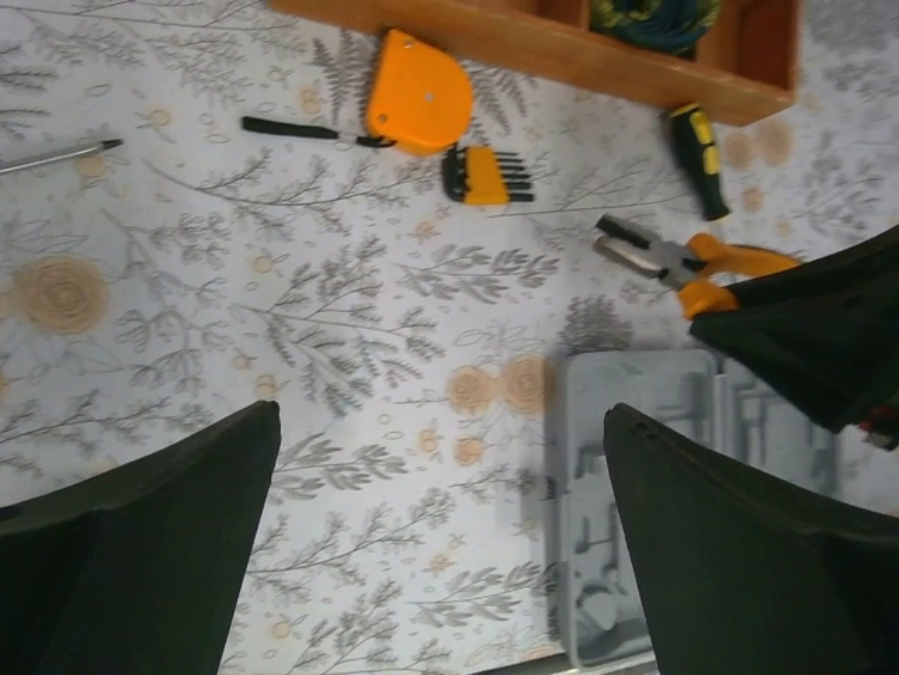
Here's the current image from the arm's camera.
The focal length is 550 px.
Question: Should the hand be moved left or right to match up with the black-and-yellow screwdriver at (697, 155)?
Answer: right

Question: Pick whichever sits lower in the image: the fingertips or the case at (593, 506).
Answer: the case at (593, 506)

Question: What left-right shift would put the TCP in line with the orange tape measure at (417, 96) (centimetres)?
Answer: left 1.5

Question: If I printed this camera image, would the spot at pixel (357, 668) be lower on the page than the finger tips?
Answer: yes

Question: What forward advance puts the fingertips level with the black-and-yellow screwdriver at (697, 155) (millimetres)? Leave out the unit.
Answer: 259

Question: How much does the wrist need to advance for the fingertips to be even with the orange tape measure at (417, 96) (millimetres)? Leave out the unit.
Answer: 221

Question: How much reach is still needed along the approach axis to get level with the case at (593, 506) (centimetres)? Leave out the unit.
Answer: 6.6

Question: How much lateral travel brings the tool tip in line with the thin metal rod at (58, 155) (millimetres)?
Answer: left 186

